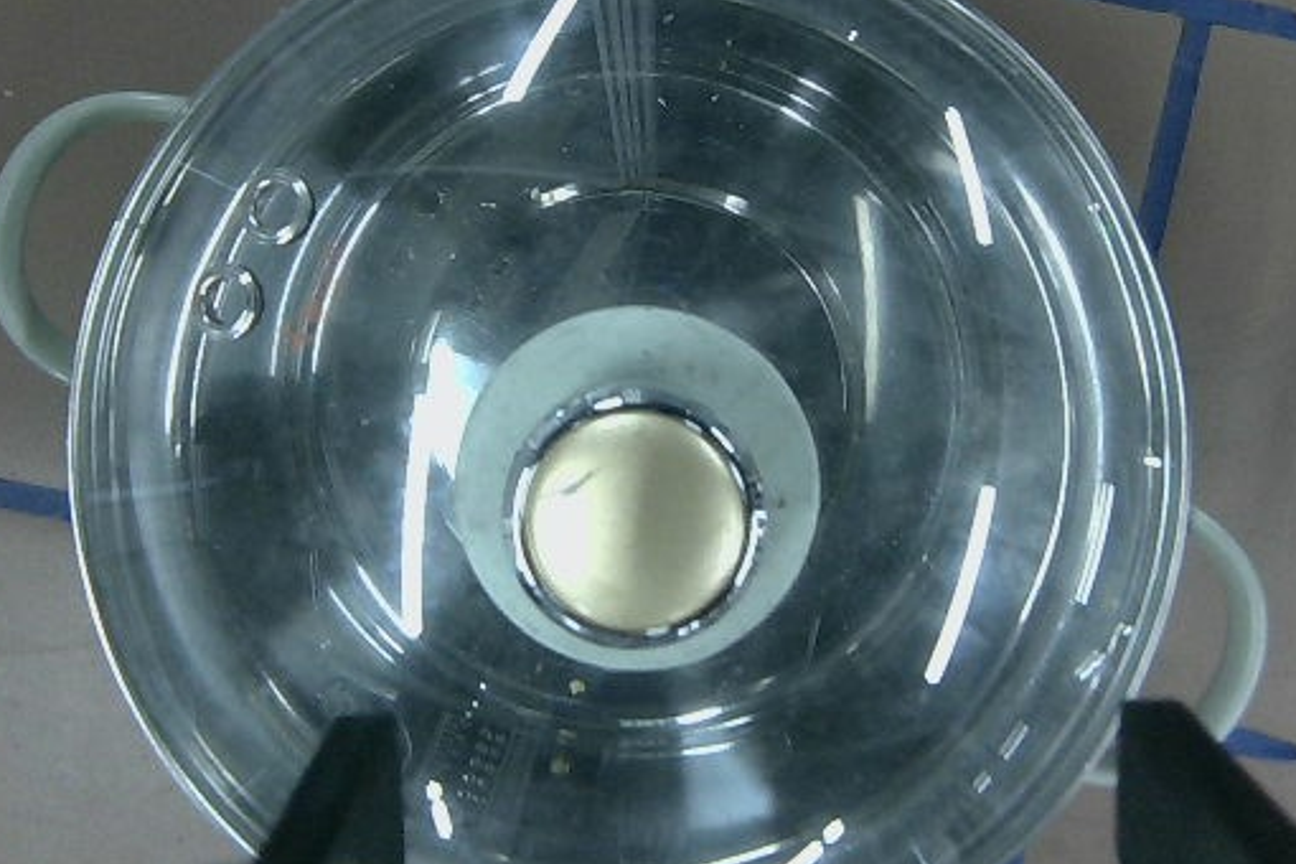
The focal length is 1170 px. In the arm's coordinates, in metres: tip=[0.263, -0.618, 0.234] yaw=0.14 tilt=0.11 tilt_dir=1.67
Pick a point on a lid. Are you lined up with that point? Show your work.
Lid: pixel (626, 362)
Where the gripper would land: (731, 636)
Offset right in the image ≈ -0.018 m
Offset up in the image ≈ 0.049 m
Image right, in the arm's axes = (cos(yaw), sin(yaw)) = (cos(0.14), sin(0.14)) = (0.990, 0.140)
Image up, in the arm's axes = (-sin(yaw), cos(yaw)) = (-0.140, 0.990)
Move = offset right · image right + offset up · image up = -0.018 · (0.990, 0.140) + 0.049 · (-0.140, 0.990) = (-0.025, 0.046) m
Target = tip + move = (0.263, -0.618) + (-0.025, 0.046) = (0.238, -0.572) m
Length of the move = √((-0.025)² + 0.046²) = 0.052 m
Lined up (within 0.02 m)? 0.052 ≥ 0.02, so no
